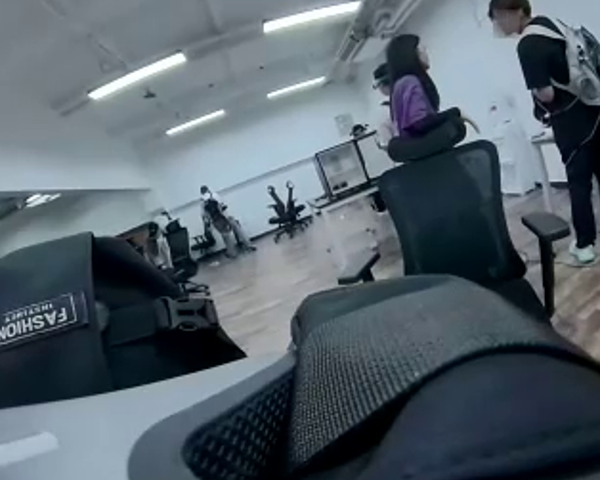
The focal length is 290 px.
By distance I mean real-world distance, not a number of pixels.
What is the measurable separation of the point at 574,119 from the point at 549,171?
2039 millimetres

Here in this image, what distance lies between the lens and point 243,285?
12.663 feet

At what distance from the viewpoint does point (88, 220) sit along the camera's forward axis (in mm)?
5797

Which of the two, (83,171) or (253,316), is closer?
(253,316)

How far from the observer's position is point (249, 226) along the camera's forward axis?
237.17 inches

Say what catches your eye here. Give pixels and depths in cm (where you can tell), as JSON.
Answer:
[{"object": "padded mesh shoulder strap", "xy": [432, 366]}, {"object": "white label", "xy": [42, 326]}, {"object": "chair", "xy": [459, 211], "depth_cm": 106.1}]

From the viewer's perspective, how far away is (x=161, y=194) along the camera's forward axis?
19.500 ft

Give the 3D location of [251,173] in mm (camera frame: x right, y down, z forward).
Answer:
(-1012, -1359, 5785)

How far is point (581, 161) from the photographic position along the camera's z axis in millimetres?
1185

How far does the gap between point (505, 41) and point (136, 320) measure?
397.8 cm

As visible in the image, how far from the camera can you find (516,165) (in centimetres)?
281.0

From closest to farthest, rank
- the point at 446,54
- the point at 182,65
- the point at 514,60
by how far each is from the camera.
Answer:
1. the point at 514,60
2. the point at 446,54
3. the point at 182,65

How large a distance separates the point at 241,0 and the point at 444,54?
9.882 feet

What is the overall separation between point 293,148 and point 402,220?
483.7cm

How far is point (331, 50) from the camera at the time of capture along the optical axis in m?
5.216

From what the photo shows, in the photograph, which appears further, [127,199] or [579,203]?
[127,199]

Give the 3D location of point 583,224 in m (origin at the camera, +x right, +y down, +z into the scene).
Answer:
(1.744, -0.044, 1.317)

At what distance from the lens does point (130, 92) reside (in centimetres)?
430.1
